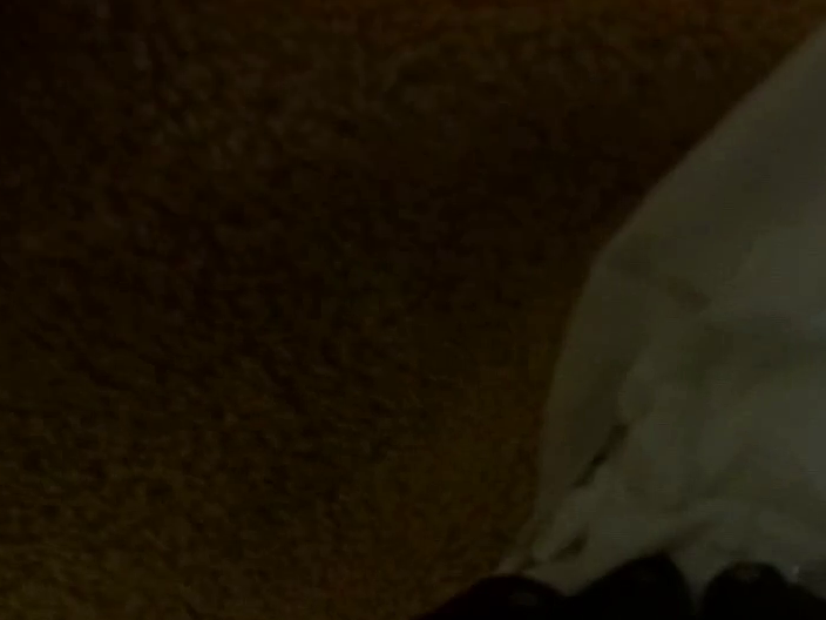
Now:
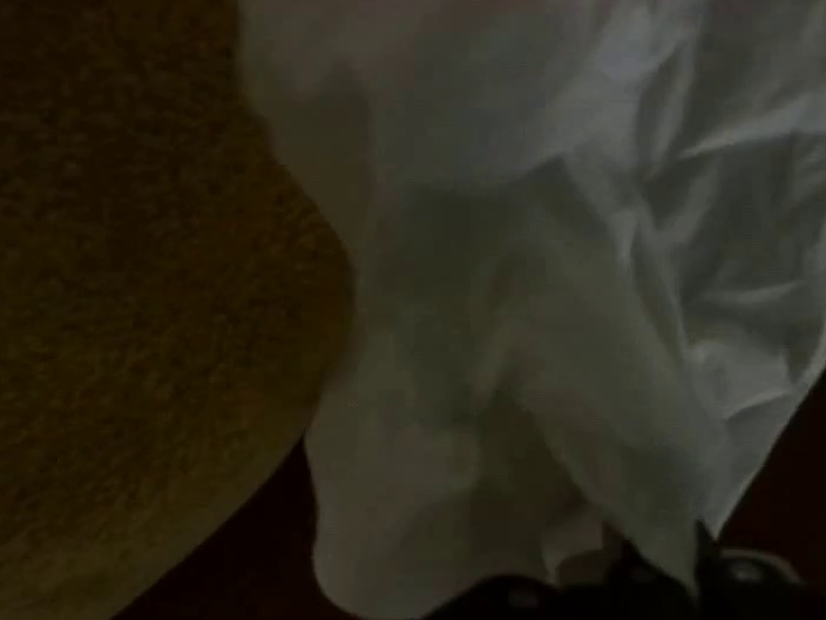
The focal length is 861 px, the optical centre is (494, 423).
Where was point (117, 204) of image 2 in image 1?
[256, 546]
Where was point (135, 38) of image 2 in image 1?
[287, 380]
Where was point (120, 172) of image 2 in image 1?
[260, 514]
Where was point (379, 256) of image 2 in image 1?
out of view
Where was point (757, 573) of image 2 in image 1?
on the gripper
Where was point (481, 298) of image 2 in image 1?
out of view
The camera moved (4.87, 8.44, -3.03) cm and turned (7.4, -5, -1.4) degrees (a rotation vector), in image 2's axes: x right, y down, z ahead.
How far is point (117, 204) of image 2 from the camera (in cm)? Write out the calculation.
In image 1: (256, 546)
Lens distortion: small
Without the rotation = (256, 546) rotated by (-7.4, 5, 1.4) degrees = (326, 654)
Disparity in y = 654 - 204 = 450 px
Pixels from centre = 654 - 423 = 231 px
Depth = (focal length · move down - pixels from centre · move ahead) / disparity = (861 · 8.44 - 231 · (-3.03)) / 450 = (7266.84 - (-699.93)) / 450 = 7966.77 / 450 = 17.7 cm
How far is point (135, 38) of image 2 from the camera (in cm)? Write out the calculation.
In image 1: (287, 380)
Lens distortion: small
Without the rotation = (287, 380) rotated by (-7.4, 5, 1.4) degrees = (365, 487)
Disparity in y = 487 - 38 = 449 px
Pixels from centre = 487 - 423 = 64 px
Depth = (focal length · move down - pixels from centre · move ahead) / disparity = (861 · 8.44 - 64 · (-3.03)) / 449 = (7266.84 - (-193.92)) / 449 = 7460.76 / 449 = 16.6 cm
